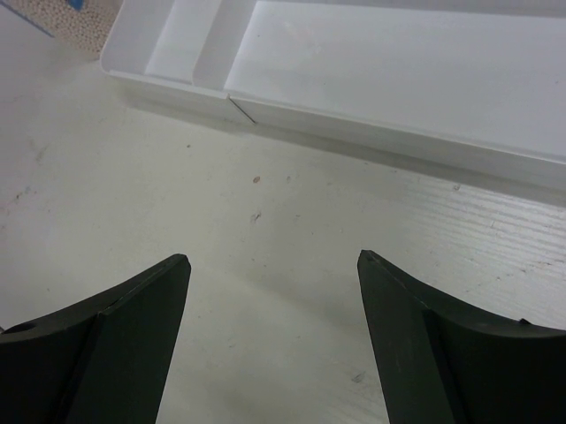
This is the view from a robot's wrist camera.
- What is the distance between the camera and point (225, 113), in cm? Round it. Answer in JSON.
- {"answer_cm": 25}
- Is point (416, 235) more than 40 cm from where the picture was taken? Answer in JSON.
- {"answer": false}
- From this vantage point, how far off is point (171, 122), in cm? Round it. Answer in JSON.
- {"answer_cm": 29}
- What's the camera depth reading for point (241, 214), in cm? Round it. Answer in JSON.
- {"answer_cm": 25}
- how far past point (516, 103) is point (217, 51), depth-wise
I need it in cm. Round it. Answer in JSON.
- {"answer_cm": 6}
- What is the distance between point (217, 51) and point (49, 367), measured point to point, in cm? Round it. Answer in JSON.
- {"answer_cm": 24}
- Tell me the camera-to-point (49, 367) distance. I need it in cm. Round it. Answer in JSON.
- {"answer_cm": 6}
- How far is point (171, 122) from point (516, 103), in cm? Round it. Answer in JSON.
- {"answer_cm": 25}
